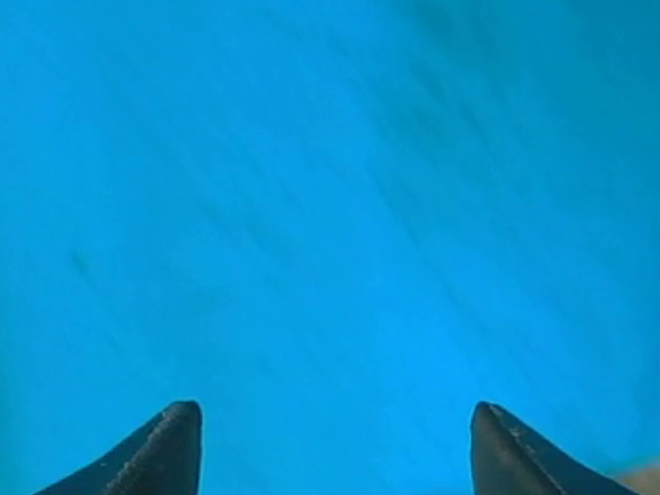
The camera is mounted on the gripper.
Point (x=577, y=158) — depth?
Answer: 22.1 cm
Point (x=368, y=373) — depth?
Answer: 27.7 cm
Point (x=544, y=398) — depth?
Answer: 24.8 cm
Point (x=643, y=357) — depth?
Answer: 22.9 cm
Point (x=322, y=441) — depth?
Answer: 29.6 cm
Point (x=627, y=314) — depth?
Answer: 22.8 cm
